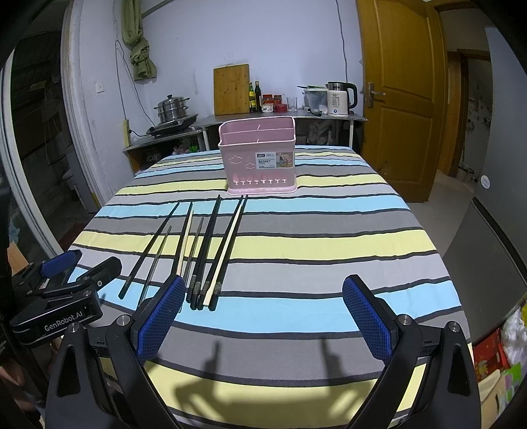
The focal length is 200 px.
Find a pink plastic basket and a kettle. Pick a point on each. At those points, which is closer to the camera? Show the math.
Pink plastic basket: pixel (257, 149), depth: about 35.5 cm
Kettle: pixel (339, 106), depth: about 105.9 cm
Comparison: 35.5 < 105.9
Answer: pink plastic basket
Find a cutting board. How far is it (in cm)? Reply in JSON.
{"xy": [231, 79], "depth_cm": 134.6}
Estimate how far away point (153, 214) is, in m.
0.380
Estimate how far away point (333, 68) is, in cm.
123.1
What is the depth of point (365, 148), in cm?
129.4
